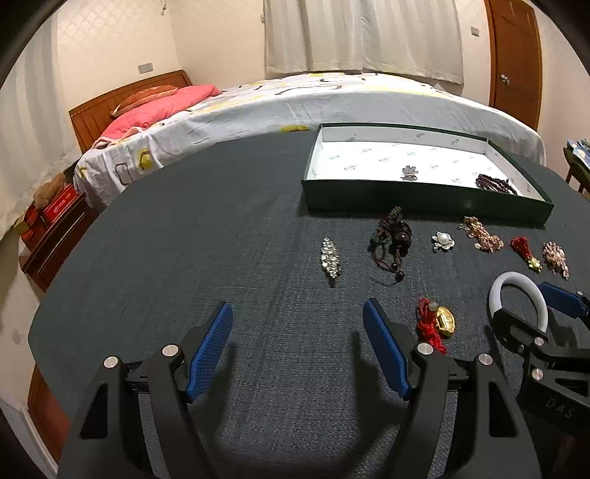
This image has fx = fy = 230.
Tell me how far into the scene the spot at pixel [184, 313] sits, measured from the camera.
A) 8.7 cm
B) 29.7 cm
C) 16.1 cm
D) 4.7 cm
C) 16.1 cm

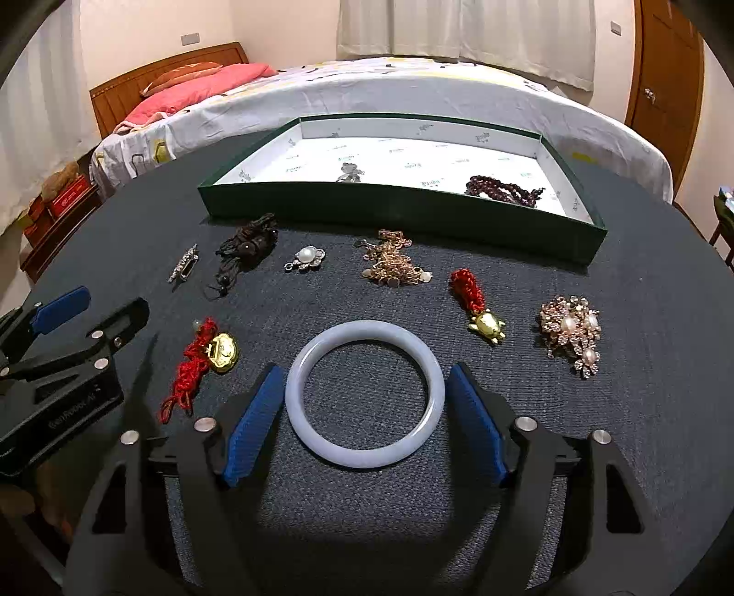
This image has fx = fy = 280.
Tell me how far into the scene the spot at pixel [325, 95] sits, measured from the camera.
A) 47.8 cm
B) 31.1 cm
A) 47.8 cm

